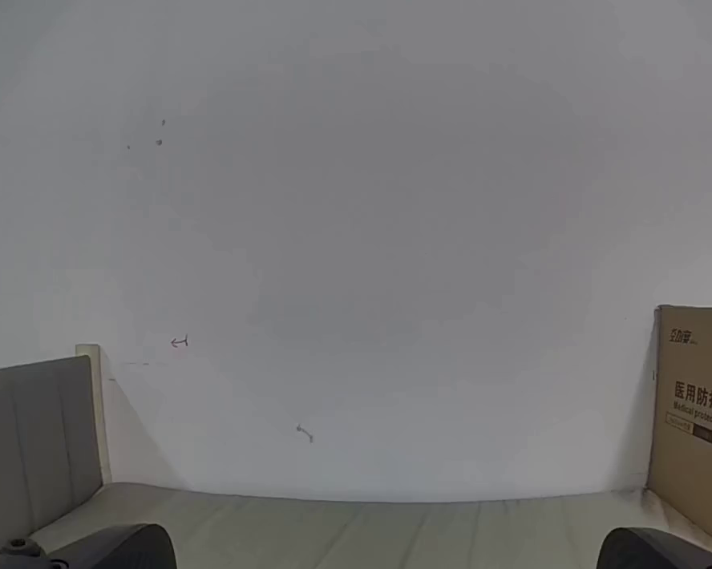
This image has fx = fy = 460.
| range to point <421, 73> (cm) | 112 |
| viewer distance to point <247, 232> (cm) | 113 |
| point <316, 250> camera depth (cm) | 111 |
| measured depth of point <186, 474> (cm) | 110 |
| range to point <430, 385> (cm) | 107 |
